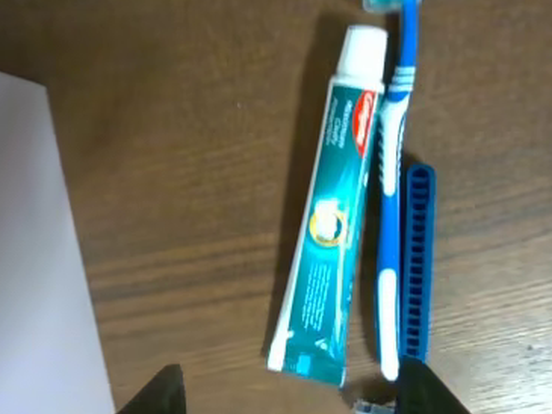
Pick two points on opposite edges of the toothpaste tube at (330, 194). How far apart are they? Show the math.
Physical size ≈ 14.7 cm
Opposite edges: (304, 377), (355, 25)
Apparent size = sqrt((355 - 304)^2 + (377 - 25)^2) = 356 px
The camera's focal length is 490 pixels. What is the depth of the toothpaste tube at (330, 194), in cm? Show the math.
Depth = focal length * physical size / apparent size = 490 * 14.7 / 356 = 20.2 cm
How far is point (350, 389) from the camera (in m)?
0.221
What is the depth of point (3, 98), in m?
0.183
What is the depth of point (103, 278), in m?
0.222
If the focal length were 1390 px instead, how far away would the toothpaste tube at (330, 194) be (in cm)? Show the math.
Depth = focal length * physical size / apparent size = 1390 * 14.7 / 356 = 57.4 cm
